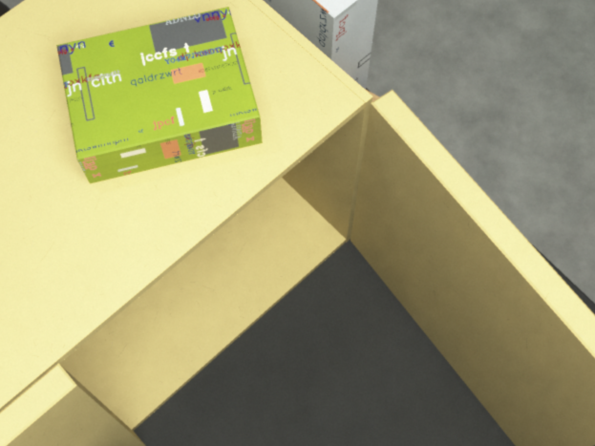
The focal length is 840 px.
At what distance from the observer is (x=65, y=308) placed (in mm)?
390

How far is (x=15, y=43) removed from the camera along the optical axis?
1.473 ft

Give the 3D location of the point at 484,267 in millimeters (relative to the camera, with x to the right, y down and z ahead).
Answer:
(95, 23, 430)

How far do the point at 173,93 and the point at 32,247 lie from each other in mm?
101

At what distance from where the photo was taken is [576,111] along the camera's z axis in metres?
1.609

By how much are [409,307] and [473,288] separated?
12.2 centimetres

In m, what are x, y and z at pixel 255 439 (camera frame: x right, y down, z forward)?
(-0.028, 0.144, 0.556)

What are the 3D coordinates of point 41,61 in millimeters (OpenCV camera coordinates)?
(-137, -86, 444)

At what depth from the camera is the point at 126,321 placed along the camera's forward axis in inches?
22.93

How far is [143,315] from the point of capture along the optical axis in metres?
0.584

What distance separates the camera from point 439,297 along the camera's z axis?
514 millimetres

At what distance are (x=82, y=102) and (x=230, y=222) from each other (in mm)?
224

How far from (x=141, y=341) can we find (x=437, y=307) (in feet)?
0.669

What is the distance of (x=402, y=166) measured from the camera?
447 millimetres

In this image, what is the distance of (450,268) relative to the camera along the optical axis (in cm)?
47.2

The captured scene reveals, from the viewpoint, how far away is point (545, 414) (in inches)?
18.63
